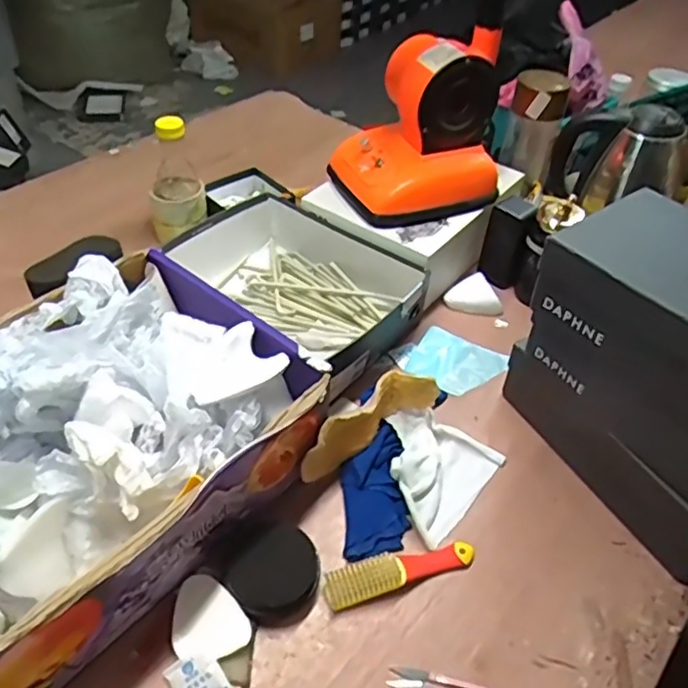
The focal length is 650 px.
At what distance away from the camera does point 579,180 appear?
1.129 metres

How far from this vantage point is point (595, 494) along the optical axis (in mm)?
726

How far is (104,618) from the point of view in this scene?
1.822ft

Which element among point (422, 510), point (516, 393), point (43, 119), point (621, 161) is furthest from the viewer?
point (43, 119)

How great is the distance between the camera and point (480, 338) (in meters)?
0.934

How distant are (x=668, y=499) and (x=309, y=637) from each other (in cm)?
37.6

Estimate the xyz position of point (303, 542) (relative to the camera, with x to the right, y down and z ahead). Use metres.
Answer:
(-0.041, 0.200, 0.652)

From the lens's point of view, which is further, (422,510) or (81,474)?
(422,510)

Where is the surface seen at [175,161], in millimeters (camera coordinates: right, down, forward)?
(-251, -271, 965)

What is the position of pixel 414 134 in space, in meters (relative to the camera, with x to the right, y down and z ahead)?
(0.096, -0.287, 0.890)

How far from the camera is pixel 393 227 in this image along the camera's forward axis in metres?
0.897

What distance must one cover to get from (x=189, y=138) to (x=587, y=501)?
957 mm

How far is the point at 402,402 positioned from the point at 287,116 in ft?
2.534

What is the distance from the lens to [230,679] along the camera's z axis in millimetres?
579

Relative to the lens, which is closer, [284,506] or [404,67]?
[284,506]

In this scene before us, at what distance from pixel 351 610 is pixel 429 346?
36.5 cm

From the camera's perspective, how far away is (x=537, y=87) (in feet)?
3.123

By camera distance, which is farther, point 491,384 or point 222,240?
point 222,240

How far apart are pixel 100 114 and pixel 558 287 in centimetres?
245.5

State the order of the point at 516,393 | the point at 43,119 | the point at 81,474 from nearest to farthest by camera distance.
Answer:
the point at 81,474, the point at 516,393, the point at 43,119

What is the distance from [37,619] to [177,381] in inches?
11.17

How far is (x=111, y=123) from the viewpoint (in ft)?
8.458

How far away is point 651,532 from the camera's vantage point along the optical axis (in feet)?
2.214
